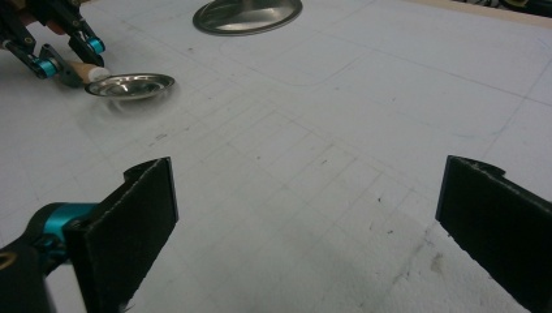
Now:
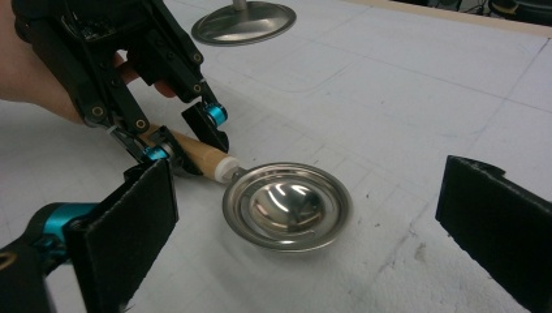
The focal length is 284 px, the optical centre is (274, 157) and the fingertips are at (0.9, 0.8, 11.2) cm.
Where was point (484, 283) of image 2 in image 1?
[507, 299]
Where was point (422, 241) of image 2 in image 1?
[439, 251]
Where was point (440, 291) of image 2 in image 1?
[459, 307]
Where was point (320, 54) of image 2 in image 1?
[328, 46]
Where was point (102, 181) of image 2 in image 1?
[98, 178]
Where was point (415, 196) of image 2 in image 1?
[430, 200]
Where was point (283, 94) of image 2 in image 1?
[289, 88]
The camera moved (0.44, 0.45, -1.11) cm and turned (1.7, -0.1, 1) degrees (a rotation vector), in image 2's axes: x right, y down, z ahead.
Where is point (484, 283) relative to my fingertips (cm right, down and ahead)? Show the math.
Same point in image 1: (507, 299)
Lens distortion: small
Corrected for the turn = (507, 299) rotated by (-1.7, 0.1, -1) degrees = (514, 306)
Parallax in x = 514 − 484 = 30 px
Pixels from centre = 514 − 274 = 240 px
Depth = (focal length × move right − pixels from centre × move ahead) ÷ parallax = (284 × 0.44 − 240 × (-1.11)) ÷ 30 = (124.96 − (-266.4)) ÷ 30 = 391.36 ÷ 30 = 13.0 cm
Right of the camera ≈ 9.7 cm
Down from the camera ≈ 5.9 cm
From the fingertips = (right, down, depth) − fingertips = (9.7, 5.9, 13.0) − (0.9, 0.8, 11.2) = (8.8, 5.1, 1.8) cm
Is that point where the fingertips would close? no
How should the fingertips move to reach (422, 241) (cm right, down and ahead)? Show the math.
Same point in image 1: (439, 251)
Lens distortion: small
Corrected for the turn = (439, 251) rotated by (-1.7, 0.1, -1) degrees = (443, 258)
Parallax in x = 443 − 422 = 21 px
Pixels from centre = 443 − 274 = 169 px
Depth = (focal length × move right − pixels from centre × move ahead) ÷ parallax = (284 × 0.44 − 169 × (-1.11)) ÷ 21 = (124.96 − (-187.59)) ÷ 21 = 312.55 ÷ 21 = 14.9 cm
Right of the camera = (x − centre x) × depth ÷ focal length = (422 − 274) × 14.9 ÷ 284 = 7.8 cm
Down from the camera = (y − centre y) × depth ÷ focal length = (241 − 157) × 14.9 ÷ 284 = 4.4 cm
From the fingertips = (right, down, depth) − fingertips = (7.8, 4.4, 14.9) − (0.9, 0.8, 11.2) = (6.9, 3.6, 3.7) cm
Is that point where the fingertips would close? no
